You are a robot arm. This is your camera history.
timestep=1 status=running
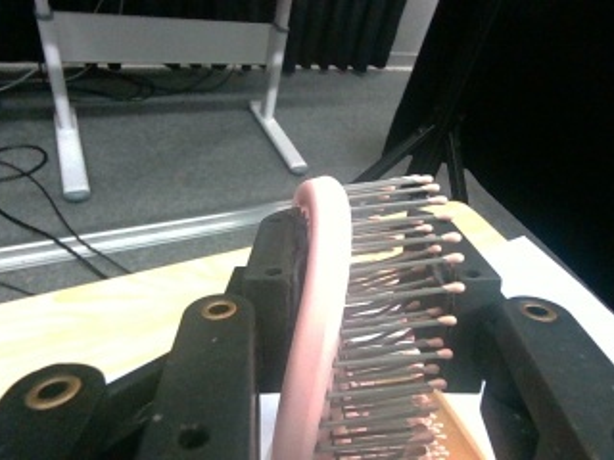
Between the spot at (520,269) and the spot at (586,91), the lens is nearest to the spot at (520,269).
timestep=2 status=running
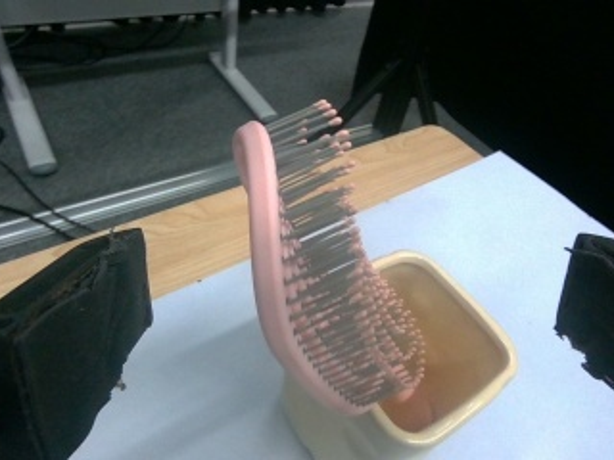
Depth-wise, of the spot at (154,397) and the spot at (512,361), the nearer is the spot at (512,361).
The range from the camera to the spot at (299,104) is 64.8 in.
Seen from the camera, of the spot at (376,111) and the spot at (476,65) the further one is the spot at (376,111).
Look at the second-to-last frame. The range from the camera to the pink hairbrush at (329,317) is 2.7 in.
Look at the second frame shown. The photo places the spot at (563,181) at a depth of 45.7 in.
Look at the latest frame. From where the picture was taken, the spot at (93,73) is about 61.4 in away.
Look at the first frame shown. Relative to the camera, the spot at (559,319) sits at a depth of 2.7 in.
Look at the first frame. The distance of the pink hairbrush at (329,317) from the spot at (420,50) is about 53.3 in.
